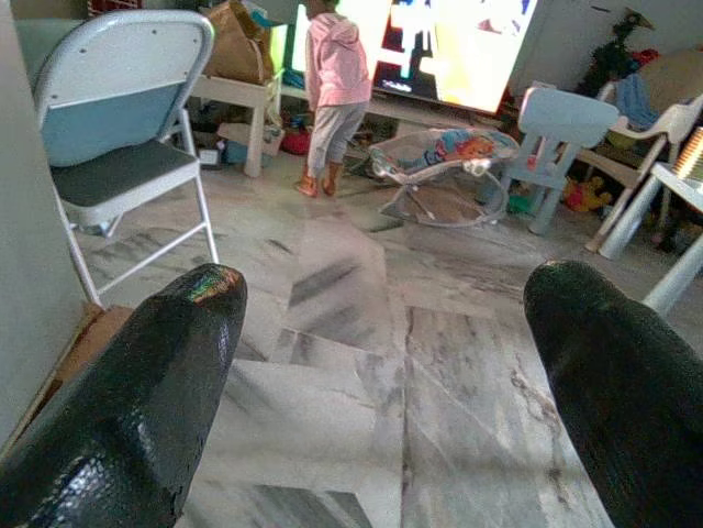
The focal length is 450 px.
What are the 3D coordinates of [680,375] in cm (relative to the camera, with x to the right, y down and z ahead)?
(4.7, 1.6, 6.3)

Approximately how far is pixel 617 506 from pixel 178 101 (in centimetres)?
121.1

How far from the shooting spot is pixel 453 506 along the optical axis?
0.909 meters

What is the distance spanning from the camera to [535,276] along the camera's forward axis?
102 mm

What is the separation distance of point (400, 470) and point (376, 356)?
1.065 ft

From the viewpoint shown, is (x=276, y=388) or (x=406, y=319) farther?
(x=406, y=319)

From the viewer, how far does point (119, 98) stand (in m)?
0.900

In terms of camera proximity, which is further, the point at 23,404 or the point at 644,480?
the point at 23,404

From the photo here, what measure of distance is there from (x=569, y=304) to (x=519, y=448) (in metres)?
1.119

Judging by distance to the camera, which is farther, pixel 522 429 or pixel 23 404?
pixel 522 429

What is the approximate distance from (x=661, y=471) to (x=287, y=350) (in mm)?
1152

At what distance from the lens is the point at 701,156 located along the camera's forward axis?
165.9 centimetres

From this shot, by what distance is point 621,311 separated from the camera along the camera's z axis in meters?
0.075

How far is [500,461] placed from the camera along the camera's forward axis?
101.4 cm

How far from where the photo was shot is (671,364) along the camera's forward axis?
0.064 metres

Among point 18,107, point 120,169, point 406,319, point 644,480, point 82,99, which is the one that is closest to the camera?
point 644,480

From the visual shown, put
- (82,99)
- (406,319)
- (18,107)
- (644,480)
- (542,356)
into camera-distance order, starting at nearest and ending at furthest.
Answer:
(644,480) → (542,356) → (18,107) → (82,99) → (406,319)

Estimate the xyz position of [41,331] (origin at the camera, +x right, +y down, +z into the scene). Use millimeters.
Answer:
(-482, 112, 696)

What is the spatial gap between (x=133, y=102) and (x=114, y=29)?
0.229 m

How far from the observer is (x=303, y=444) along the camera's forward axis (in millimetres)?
961

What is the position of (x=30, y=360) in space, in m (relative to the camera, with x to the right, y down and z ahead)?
(-0.481, 0.151, 0.671)

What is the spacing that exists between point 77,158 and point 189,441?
3.471 feet

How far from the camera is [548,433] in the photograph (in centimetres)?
110.2
